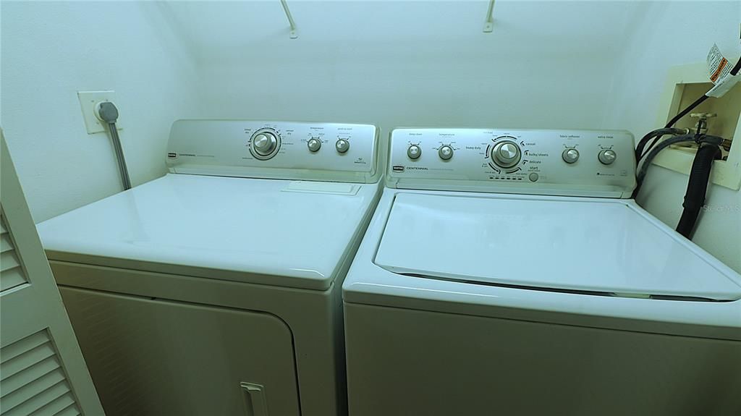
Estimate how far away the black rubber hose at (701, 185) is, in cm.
82.9
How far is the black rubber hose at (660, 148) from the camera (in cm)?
97.6
